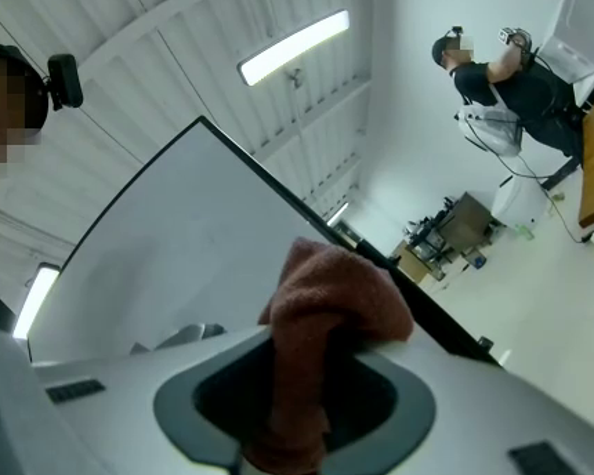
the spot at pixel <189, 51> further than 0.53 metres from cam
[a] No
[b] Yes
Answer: [b] Yes
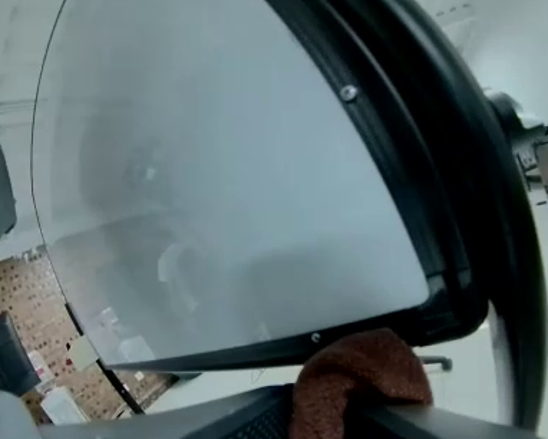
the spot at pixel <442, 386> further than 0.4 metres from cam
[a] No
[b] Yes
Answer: [b] Yes
